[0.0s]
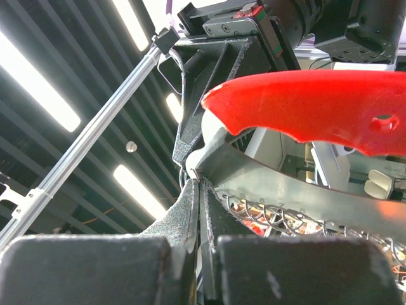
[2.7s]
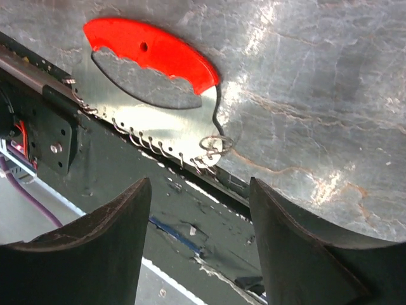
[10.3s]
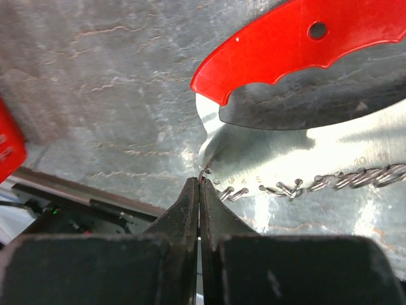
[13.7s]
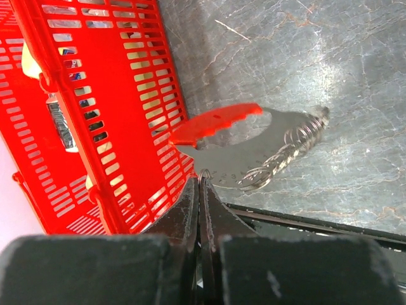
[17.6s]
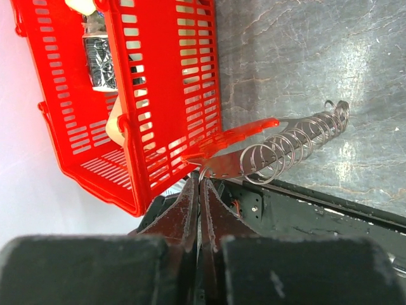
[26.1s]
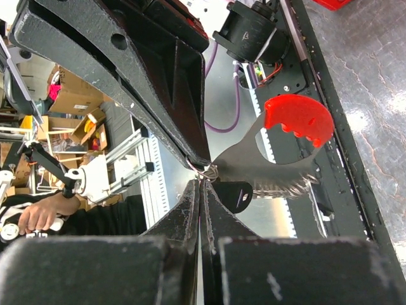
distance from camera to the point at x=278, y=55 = 0.49 m.
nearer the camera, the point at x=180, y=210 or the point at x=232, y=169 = The point at x=180, y=210.
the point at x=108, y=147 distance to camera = 2.78 m.
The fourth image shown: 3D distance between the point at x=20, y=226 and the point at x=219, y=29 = 0.56 m.
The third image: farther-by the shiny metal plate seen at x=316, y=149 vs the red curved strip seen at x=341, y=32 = 0.04 m.
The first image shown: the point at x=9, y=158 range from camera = 1.67 m.
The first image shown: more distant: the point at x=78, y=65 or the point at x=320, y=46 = The point at x=78, y=65.
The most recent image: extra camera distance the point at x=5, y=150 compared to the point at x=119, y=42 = 2.91 m.
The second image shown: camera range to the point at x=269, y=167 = 0.19 m.
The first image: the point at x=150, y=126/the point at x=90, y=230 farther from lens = The point at x=150, y=126.
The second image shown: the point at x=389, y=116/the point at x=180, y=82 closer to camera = The point at x=389, y=116.
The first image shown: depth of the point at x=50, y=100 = 1.70 m.
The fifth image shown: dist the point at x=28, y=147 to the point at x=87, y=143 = 0.12 m.
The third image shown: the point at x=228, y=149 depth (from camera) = 0.17 m.
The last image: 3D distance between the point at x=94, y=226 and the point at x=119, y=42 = 1.11 m.
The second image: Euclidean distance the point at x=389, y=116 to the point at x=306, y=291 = 0.12 m.
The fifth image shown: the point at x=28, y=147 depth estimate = 0.58 m.
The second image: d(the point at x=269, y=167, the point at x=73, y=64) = 0.19 m.
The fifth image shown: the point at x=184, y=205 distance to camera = 0.10 m.
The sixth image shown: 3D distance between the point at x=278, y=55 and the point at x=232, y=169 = 0.39 m.
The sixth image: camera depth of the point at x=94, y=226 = 1.11 m.
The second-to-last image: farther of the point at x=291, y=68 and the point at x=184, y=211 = The point at x=291, y=68.
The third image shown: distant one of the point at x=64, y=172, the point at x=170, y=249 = The point at x=64, y=172.
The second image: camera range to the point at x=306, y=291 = 0.07 m.
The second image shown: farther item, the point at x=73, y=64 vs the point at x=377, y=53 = The point at x=73, y=64.
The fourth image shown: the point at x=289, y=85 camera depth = 0.39 m.
